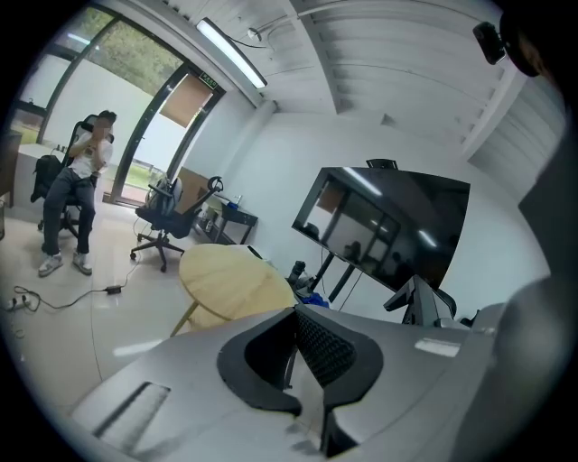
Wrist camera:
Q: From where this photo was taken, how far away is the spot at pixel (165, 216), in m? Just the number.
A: 1.018
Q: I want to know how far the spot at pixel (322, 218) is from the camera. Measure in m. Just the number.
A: 1.050
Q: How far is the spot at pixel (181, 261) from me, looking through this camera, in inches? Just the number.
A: 17.4
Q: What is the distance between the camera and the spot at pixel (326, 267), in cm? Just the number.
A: 102.6
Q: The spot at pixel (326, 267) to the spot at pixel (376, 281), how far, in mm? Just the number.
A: 491
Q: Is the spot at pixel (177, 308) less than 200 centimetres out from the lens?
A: yes
